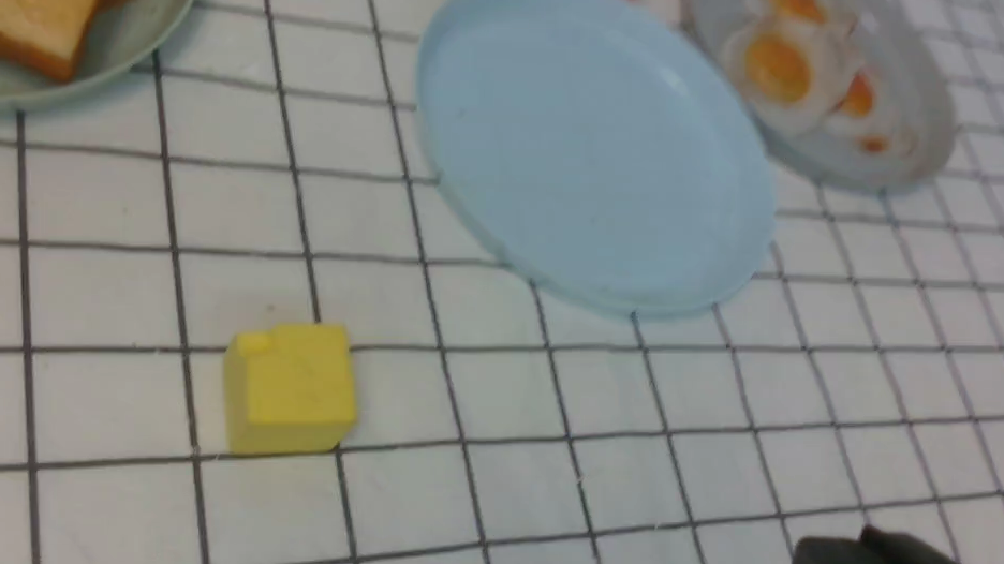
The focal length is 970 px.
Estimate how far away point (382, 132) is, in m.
0.408
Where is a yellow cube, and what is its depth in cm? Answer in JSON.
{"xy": [289, 374], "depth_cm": 30.4}
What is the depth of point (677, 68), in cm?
49.6
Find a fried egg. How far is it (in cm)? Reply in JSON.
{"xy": [790, 61], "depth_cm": 54.8}
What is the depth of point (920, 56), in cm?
61.3
